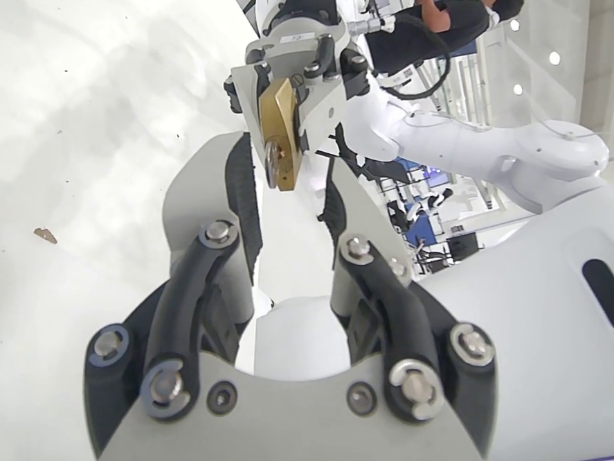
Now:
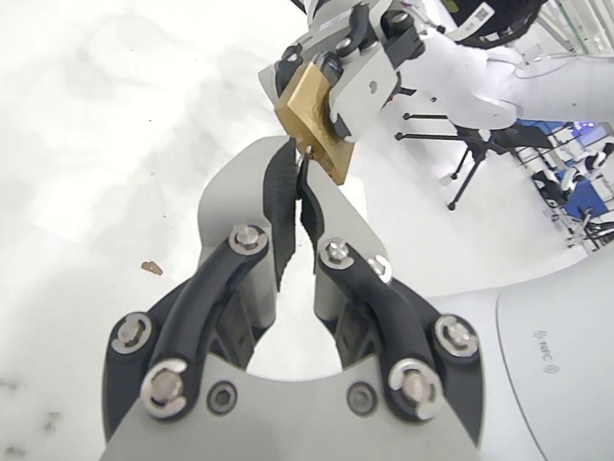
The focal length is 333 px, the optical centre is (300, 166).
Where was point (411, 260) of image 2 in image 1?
[276, 261]
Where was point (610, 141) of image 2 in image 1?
[449, 187]
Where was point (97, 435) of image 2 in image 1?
out of view
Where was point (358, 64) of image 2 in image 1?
[321, 89]
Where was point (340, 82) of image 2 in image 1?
[307, 102]
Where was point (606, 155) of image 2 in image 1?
[444, 198]
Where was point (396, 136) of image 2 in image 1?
hidden
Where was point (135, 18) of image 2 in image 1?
out of view
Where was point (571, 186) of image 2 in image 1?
[414, 217]
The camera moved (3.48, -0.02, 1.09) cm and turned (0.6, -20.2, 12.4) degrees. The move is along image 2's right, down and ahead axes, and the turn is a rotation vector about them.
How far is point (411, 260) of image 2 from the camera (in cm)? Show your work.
Match in image 1: (276, 261)
Lens distortion: small
With the camera's turn undone = (276, 261) rotated by (-0.6, 20.2, -12.4) degrees = (418, 259)
Parallax in x = 418 - 411 = 7 px, too small to triangulate
Estimated depth ≈ 179.2 cm
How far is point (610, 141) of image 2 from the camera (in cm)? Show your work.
Match in image 1: (449, 187)
Lens distortion: too large to triangulate
Estimated depth ≈ 450.8 cm
